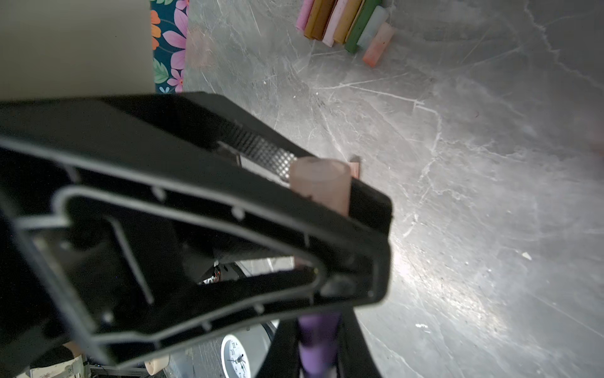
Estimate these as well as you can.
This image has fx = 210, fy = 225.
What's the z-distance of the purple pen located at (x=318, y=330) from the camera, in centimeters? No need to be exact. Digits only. 6
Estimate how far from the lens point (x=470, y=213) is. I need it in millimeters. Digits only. 188
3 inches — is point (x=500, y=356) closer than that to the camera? no
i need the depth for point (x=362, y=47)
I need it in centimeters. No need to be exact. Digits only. 22
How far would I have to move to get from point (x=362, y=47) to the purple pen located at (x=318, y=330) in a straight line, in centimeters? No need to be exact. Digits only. 24
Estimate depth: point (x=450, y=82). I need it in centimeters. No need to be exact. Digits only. 19
